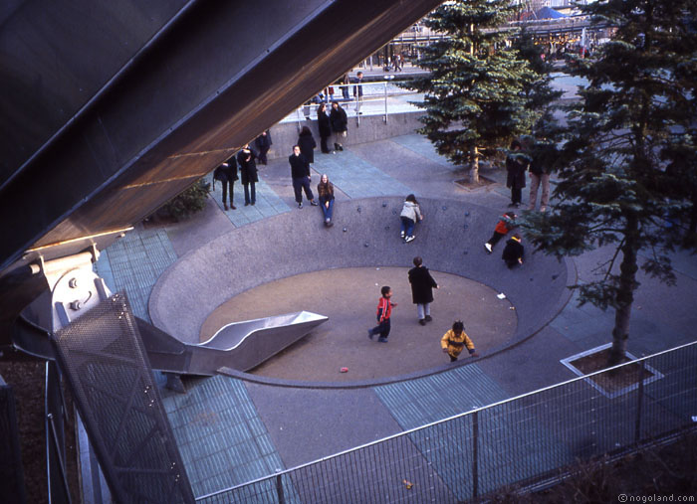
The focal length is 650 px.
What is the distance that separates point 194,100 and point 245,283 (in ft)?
40.2

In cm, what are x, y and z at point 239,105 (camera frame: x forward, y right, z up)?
(458, -77, 103)

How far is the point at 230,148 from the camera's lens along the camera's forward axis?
596cm

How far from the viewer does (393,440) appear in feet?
23.7

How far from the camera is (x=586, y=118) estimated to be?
866 cm

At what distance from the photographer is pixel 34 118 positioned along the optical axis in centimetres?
442

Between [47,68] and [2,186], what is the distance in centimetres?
119

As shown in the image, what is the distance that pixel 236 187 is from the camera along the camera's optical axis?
65.1ft

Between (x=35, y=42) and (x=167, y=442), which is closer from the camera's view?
(x=35, y=42)

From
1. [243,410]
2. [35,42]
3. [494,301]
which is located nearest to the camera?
[35,42]

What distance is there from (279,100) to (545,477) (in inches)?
213

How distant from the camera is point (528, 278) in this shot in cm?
1429

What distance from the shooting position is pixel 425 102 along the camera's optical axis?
1873 cm

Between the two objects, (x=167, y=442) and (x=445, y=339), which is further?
(x=445, y=339)

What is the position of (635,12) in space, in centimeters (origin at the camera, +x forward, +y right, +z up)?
(860, 381, 318)

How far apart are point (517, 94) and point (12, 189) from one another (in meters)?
16.0

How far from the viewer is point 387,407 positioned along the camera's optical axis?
9477mm

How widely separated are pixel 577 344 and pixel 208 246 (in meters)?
9.02

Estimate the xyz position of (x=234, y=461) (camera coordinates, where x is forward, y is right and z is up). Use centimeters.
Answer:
(866, -152, -281)

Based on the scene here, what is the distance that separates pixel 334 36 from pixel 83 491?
6053 millimetres

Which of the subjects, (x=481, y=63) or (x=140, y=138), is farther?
(x=481, y=63)

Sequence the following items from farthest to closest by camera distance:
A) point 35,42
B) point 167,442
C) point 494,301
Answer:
point 494,301, point 167,442, point 35,42

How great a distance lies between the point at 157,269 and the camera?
1489 centimetres
